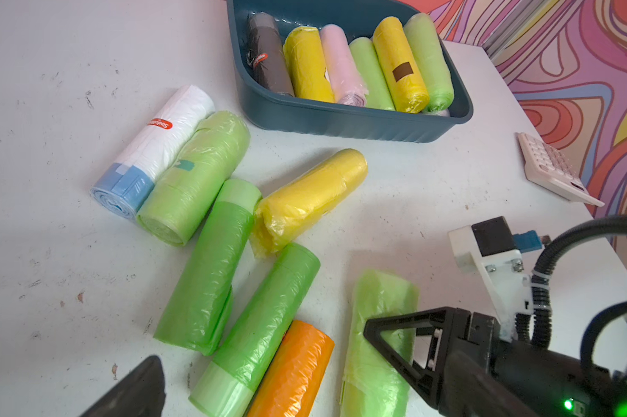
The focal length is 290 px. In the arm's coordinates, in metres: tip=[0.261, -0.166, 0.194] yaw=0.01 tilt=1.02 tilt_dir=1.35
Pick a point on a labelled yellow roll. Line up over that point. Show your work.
Labelled yellow roll: pixel (304, 54)
Where the gripper would land: (235, 378)
Gap right in the image ~ 0.050 m
Gap up in the image ~ 0.363 m
Image right, in the arm's axes = (cos(yaw), sin(yaw)) = (cos(0.01), sin(0.01)) = (1.000, 0.010)
Image up, in the arm's axes = (-sin(yaw), cos(yaw)) = (-0.010, 1.000)
Move = gap right * image right + gap up * image up = 0.050 * (1.000, 0.010) + 0.363 * (-0.010, 1.000) = (0.046, 0.363) m
Goal = tip + move = (0.261, -0.166) + (0.046, 0.363) = (0.307, 0.197) m
Distance to move = sqrt(0.046**2 + 0.363**2) = 0.366 m
Lined up to begin with (within 0.02 m)? 0.366 >= 0.02, so no
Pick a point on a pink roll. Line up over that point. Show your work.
Pink roll: pixel (349, 86)
Where the gripper would land: (235, 378)
Gap right in the image ~ 0.111 m
Gap up in the image ~ 0.320 m
Image right, in the arm's axes = (cos(yaw), sin(yaw)) = (cos(0.01), sin(0.01)) = (1.000, 0.010)
Image up, in the arm's axes = (-sin(yaw), cos(yaw)) = (-0.010, 1.000)
Move = gap right * image right + gap up * image up = 0.111 * (1.000, 0.010) + 0.320 * (-0.010, 1.000) = (0.108, 0.321) m
Goal = tip + move = (0.261, -0.166) + (0.108, 0.321) = (0.369, 0.155) m
Distance to move = sqrt(0.108**2 + 0.321**2) = 0.339 m
Lined up to begin with (within 0.02 m)? 0.339 >= 0.02, so no
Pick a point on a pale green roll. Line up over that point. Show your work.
Pale green roll: pixel (174, 209)
Where the gripper would land: (235, 378)
Gap right in the image ~ -0.066 m
Gap up in the image ~ 0.118 m
Image right, in the arm's axes = (cos(yaw), sin(yaw)) = (cos(0.01), sin(0.01)) = (1.000, 0.010)
Image up, in the arm's axes = (-sin(yaw), cos(yaw)) = (-0.010, 1.000)
Move = gap right * image right + gap up * image up = -0.066 * (1.000, 0.010) + 0.118 * (-0.010, 1.000) = (-0.067, 0.117) m
Goal = tip + move = (0.261, -0.166) + (-0.067, 0.117) = (0.194, -0.049) m
Distance to move = sqrt((-0.067)**2 + 0.117**2) = 0.135 m
Lined up to begin with (within 0.02 m)? 0.135 >= 0.02, so no
